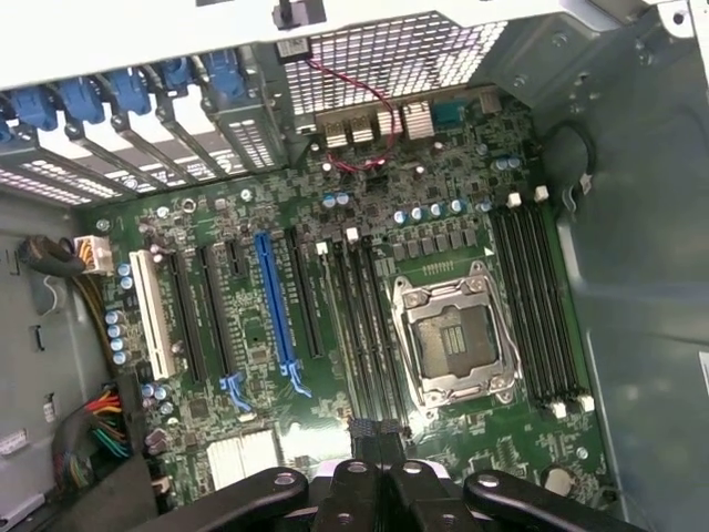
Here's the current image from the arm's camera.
How far does the camera sit from the spot at pixel [598, 452]?
[a] 45.8 cm
[b] 66.6 cm
[c] 31.5 cm
[c] 31.5 cm
How far does the camera sit from the spot at pixel [225, 23]?
[a] 32.6 cm
[b] 67.1 cm
[c] 7.7 cm
[d] 15.8 cm
[d] 15.8 cm
How far does the camera sit from the spot at pixel [458, 190]?
[a] 44.2 cm
[b] 31.6 cm
[b] 31.6 cm
How far does the camera sit from the spot at pixel [193, 341]?
[a] 29.4 cm
[b] 47.9 cm
[a] 29.4 cm
How far does the camera sit from the spot at pixel [597, 451]?
[a] 55.8 cm
[b] 31.5 cm
[b] 31.5 cm
How far does the camera sit from the spot at pixel [656, 42]?
[a] 30.6 cm
[b] 48.7 cm
[c] 12.1 cm
[d] 19.3 cm
[d] 19.3 cm
Is the spot at pixel [448, 228] more distant from the camera than 10 cm?
[a] No
[b] Yes
[b] Yes
